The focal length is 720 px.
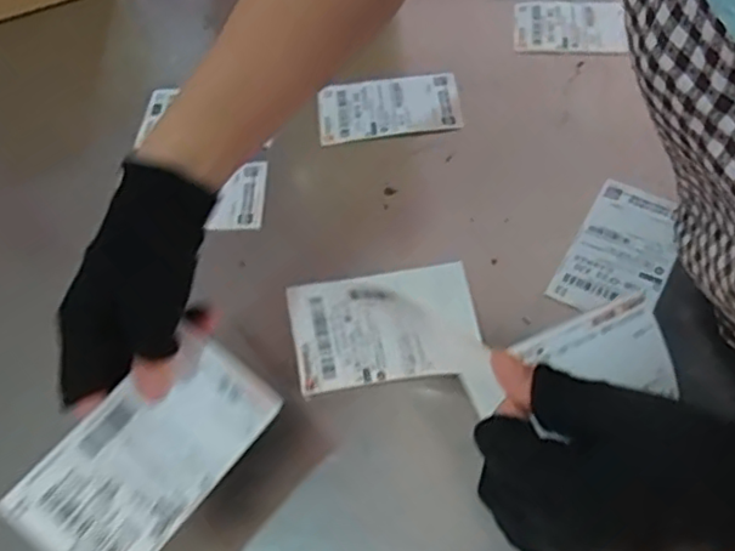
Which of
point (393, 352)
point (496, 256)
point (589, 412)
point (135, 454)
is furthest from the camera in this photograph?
point (496, 256)

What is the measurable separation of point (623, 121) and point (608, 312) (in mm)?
345

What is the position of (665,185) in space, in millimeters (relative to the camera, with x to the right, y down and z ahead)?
(243, -74, 579)

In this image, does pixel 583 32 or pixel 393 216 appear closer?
pixel 393 216

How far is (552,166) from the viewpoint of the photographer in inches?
23.73

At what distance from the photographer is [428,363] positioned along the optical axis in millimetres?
496

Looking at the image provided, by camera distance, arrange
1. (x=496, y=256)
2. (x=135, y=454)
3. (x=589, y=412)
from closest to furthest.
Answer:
(x=589, y=412) → (x=135, y=454) → (x=496, y=256)

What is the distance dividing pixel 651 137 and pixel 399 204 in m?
0.222

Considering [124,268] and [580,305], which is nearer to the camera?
[124,268]

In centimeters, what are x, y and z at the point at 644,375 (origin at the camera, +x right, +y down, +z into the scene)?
(12.9, 4.7, 33.0)

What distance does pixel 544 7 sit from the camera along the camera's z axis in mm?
711

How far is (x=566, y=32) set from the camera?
68.6cm

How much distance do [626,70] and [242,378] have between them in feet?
1.510

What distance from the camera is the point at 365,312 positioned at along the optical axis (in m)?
0.497

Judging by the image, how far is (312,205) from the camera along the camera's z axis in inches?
24.07

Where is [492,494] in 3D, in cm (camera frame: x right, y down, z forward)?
(5.9, 10.3, 33.7)

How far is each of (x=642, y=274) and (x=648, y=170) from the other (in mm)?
107

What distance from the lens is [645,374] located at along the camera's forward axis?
33.0 cm

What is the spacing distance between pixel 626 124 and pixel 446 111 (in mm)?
157

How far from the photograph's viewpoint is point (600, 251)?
21.69 inches

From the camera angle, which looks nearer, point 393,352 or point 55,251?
point 393,352

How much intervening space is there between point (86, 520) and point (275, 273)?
0.822 feet

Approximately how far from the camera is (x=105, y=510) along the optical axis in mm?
375
